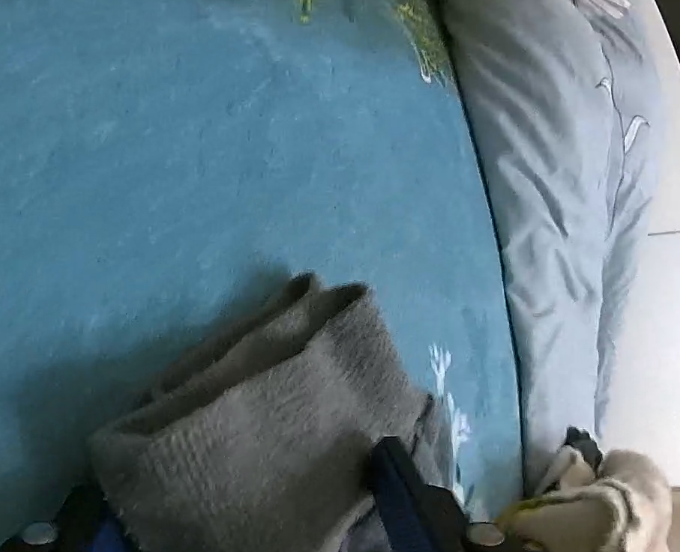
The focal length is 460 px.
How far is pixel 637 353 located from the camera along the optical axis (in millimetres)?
1415

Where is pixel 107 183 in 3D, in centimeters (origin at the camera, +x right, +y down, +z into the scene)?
(-6.0, -2.6, 10.9)

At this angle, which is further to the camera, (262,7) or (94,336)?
(262,7)

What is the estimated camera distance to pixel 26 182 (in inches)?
3.50

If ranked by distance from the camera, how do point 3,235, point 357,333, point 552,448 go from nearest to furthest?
point 3,235 < point 357,333 < point 552,448

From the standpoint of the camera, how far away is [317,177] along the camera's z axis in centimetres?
19.1

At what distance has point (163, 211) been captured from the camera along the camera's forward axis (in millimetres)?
123

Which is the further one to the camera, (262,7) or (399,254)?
(399,254)

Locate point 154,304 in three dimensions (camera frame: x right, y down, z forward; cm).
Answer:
(-5.0, 0.7, 11.6)

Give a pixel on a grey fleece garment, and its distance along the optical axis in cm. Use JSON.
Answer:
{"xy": [252, 455], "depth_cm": 10.0}

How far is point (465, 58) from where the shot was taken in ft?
1.33

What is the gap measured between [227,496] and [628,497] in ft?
1.15

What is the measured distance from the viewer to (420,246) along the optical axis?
269mm

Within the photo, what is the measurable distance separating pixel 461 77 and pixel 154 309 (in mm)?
396

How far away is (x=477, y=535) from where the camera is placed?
7.7 cm

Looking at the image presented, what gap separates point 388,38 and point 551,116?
195 mm

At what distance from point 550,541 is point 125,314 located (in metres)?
0.36

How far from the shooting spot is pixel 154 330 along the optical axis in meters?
0.12

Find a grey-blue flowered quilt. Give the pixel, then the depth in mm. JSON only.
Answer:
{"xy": [552, 132], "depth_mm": 394}

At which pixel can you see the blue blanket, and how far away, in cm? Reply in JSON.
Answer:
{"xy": [26, 168], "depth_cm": 8.9}
